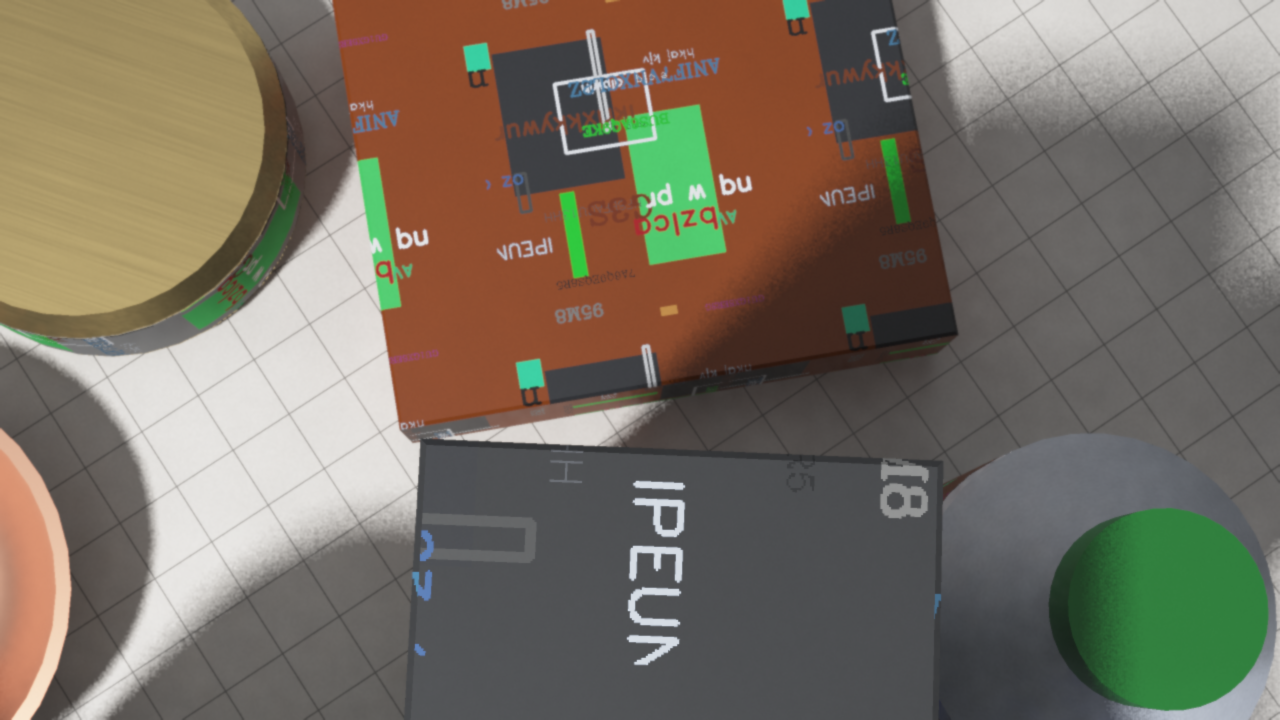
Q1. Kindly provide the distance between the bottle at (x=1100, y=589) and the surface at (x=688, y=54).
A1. About 17.2 centimetres.

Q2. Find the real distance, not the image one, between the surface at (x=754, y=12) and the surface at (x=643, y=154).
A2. Approximately 3.9 centimetres.

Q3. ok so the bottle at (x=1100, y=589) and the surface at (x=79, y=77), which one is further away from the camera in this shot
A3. I'd go with the surface at (x=79, y=77).

